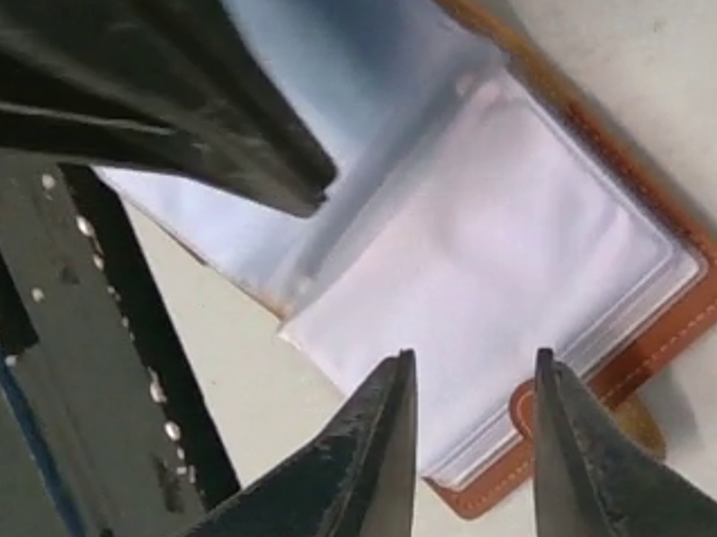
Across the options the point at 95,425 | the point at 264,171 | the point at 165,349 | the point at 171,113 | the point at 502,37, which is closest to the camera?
the point at 171,113

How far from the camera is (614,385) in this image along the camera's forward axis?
22.6cm

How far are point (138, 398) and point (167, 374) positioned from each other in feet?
0.048

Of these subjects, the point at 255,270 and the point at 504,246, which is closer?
the point at 504,246

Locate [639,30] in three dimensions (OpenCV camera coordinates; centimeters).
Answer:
(6.1, -5.2, 20.4)

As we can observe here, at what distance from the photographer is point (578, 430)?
0.109 meters

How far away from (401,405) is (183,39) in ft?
0.263

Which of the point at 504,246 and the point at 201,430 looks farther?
the point at 201,430

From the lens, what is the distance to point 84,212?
0.983 ft

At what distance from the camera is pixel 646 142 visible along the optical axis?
21.0cm

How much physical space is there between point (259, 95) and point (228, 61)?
11mm

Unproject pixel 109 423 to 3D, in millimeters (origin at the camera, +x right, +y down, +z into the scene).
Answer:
(-78, 49, 320)

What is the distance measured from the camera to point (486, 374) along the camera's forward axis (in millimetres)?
240

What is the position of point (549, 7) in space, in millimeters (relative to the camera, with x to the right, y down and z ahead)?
(43, -58, 213)

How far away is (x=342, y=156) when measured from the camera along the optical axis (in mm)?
240

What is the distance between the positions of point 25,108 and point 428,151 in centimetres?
8.8

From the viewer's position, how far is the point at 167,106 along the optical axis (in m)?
0.175

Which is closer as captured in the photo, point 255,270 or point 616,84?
point 616,84

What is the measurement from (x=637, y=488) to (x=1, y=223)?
266 mm

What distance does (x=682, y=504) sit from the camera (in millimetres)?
87

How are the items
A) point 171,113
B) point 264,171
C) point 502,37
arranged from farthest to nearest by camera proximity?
1. point 502,37
2. point 264,171
3. point 171,113

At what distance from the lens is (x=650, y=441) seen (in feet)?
0.744

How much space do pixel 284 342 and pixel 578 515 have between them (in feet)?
0.614
